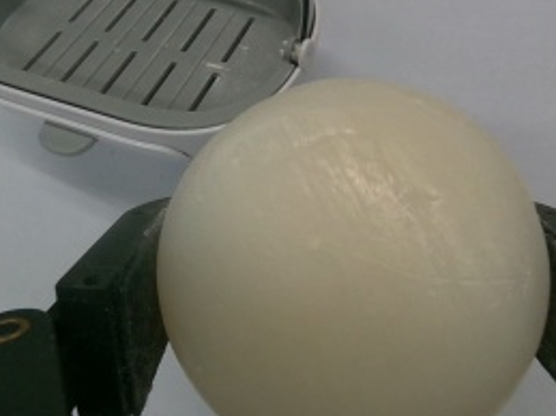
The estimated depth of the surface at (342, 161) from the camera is 2.8 in.
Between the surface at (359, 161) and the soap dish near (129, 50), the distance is 5.2 in.
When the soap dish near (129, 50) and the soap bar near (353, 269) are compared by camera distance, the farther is the soap dish.
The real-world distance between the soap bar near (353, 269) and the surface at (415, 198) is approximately 0.6 in.
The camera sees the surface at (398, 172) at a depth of 2.8 in.
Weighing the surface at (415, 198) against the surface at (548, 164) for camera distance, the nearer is the surface at (415, 198).
